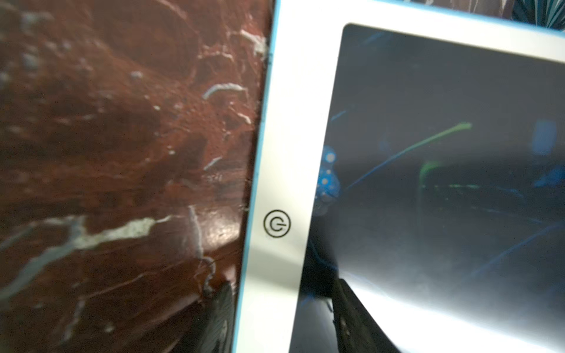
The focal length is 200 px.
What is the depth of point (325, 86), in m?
0.089
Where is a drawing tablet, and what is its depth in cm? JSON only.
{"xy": [463, 111], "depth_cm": 8.8}
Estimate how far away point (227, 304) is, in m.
0.081
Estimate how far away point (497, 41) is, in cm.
8.5
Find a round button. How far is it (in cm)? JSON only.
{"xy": [277, 219], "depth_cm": 9.8}
